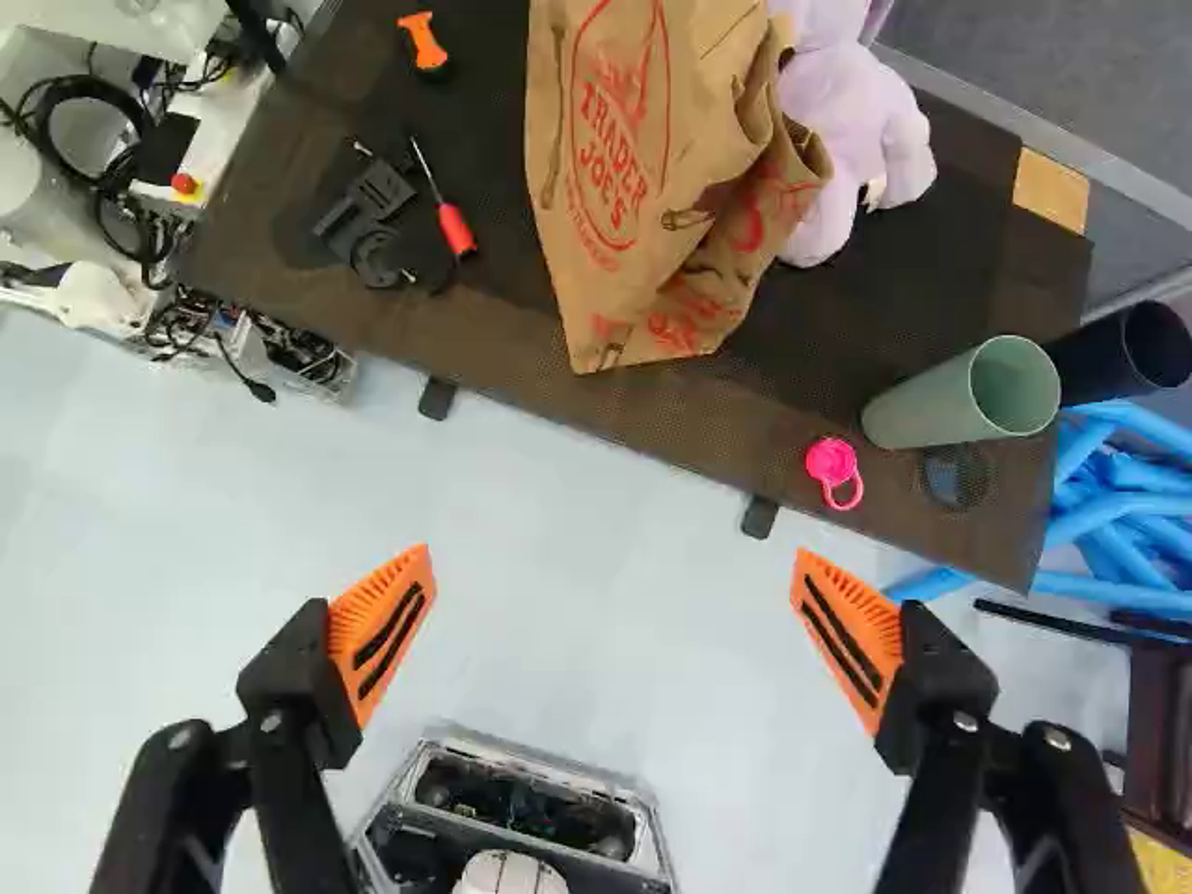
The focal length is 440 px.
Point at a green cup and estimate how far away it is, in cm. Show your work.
Position in the image: (991, 392)
Edge pixels: (957, 359), (965, 440)
Span in the image = sqrt((965 - 957)^2 + (440 - 359)^2) = 81 px
Physical span ≈ 7.6 cm
Depth = focal length * physical span / span in the image = 440 * 7.6 / 81 = 41.3 cm
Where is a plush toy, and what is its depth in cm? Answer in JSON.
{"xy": [839, 92], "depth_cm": 45.1}
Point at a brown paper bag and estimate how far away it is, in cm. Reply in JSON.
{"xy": [673, 177], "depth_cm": 25.4}
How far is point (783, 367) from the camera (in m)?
0.55
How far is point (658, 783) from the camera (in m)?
1.08
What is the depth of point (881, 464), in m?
0.54
